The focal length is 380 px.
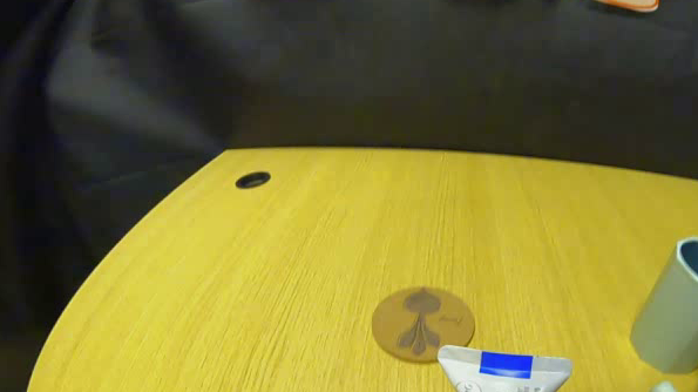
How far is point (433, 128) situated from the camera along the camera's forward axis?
56.8 cm

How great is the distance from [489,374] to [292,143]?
55.3 cm

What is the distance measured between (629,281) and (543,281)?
0.096m

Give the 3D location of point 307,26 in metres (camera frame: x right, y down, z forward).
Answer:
(-0.086, -0.279, 0.506)

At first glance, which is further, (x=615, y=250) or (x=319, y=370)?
(x=615, y=250)

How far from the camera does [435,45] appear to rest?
1.627 feet

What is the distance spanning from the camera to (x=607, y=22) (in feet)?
1.357

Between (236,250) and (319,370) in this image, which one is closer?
(319,370)

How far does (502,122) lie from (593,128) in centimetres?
15.4

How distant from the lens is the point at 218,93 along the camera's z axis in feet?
1.907

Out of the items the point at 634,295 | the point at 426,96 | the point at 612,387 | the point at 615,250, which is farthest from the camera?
the point at 426,96

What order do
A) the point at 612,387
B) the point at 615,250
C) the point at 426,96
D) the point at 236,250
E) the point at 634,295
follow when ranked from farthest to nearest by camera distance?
the point at 426,96 → the point at 236,250 → the point at 615,250 → the point at 634,295 → the point at 612,387

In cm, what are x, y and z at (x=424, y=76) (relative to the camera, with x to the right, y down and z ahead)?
(9.5, -20.0, 52.5)

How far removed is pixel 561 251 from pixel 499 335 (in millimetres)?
149

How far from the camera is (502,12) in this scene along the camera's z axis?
449 millimetres

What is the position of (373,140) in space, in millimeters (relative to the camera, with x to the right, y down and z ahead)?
(35, -100, 597)

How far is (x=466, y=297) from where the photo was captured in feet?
1.001

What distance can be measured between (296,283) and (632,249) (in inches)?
14.64

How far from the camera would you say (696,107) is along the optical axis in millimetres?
425

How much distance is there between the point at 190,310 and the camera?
33.9cm

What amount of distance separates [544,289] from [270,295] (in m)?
0.261

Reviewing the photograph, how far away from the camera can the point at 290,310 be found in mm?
323

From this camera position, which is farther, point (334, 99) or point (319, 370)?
point (334, 99)
